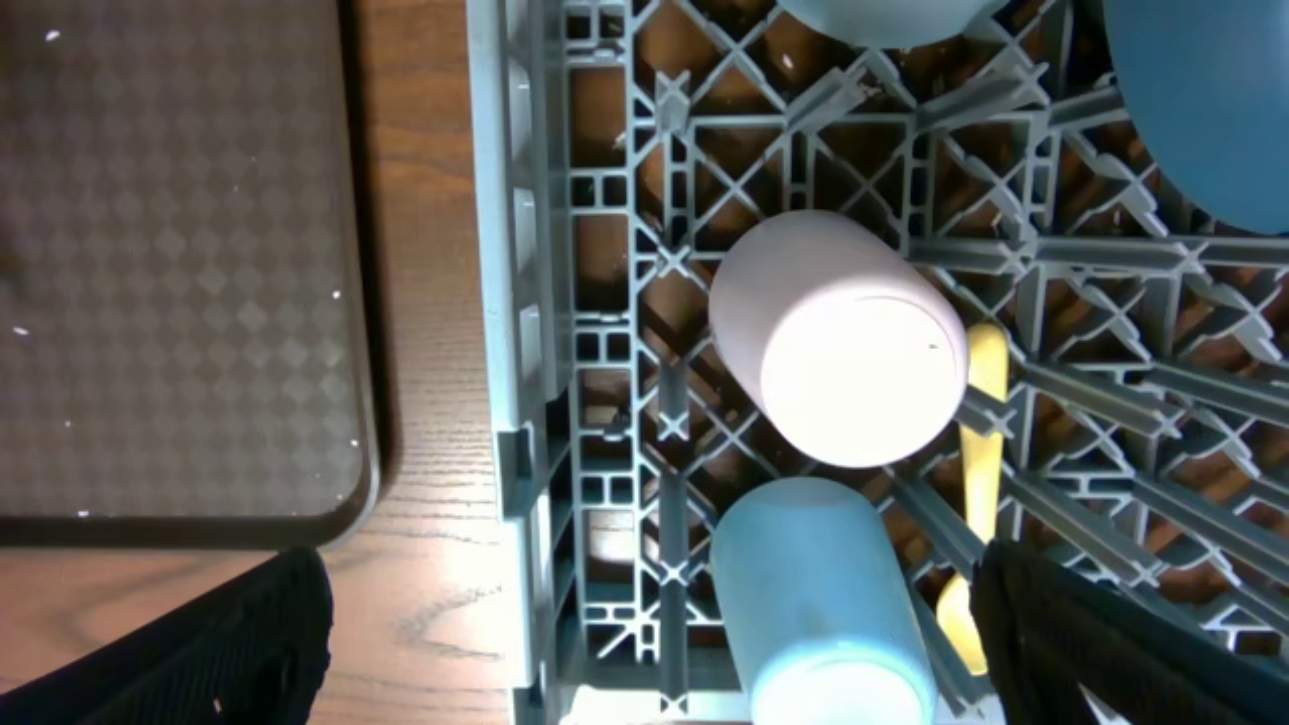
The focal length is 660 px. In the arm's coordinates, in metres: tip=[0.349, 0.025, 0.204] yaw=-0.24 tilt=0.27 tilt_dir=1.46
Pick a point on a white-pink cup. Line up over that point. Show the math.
White-pink cup: at (838, 333)
Spot straight below the gripper: (656, 368)
Gap right in the image: about 0.049 m
Gap up in the image: about 0.030 m
Image right, in the arm's axes = (cos(yaw), sin(yaw)) = (cos(-0.24), sin(-0.24)) = (0.971, -0.238)
Image up, in the arm's axes = (-sin(yaw), cos(yaw)) = (0.238, 0.971)
Move = gap right * image right + gap up * image up = 0.049 * (0.971, -0.238) + 0.030 * (0.238, 0.971) = (0.055, 0.017) m
Target = tip + move = (0.349, 0.025) + (0.055, 0.017) = (0.404, 0.042) m
Length of the move = sqrt(0.055^2 + 0.017^2) = 0.058 m
Lined up already (within 0.02 m)? 0.058 >= 0.02, so no
